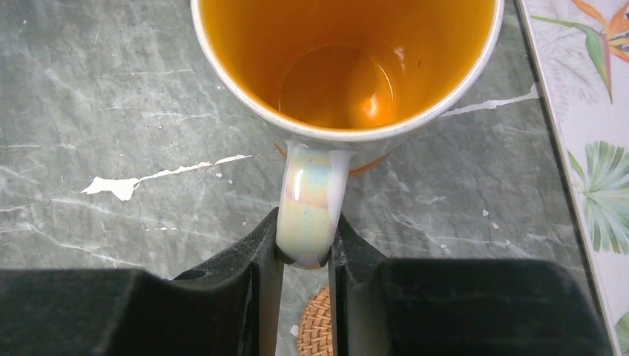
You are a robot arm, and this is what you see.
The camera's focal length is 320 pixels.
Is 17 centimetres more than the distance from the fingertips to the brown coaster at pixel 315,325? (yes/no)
yes

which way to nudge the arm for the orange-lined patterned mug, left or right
Pretty sure it's right.

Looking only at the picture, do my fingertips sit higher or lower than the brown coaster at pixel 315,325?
In the picture, the fingertips appear higher than the brown coaster at pixel 315,325.

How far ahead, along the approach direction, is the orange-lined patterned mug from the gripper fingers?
Approx. 8.6 centimetres.

